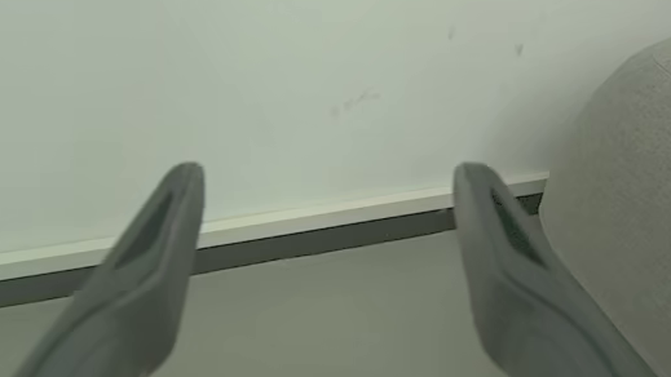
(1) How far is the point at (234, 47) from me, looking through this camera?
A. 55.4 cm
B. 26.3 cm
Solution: A.
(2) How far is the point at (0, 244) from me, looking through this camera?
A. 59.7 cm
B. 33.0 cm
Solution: A.
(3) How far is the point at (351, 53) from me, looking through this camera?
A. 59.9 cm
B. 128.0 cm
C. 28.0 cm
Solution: A.
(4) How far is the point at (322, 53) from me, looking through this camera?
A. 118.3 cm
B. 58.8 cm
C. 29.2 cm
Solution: B.
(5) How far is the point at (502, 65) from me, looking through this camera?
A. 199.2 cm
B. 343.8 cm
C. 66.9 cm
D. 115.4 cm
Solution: C.
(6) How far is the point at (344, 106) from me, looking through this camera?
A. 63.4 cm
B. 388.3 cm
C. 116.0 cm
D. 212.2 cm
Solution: A.
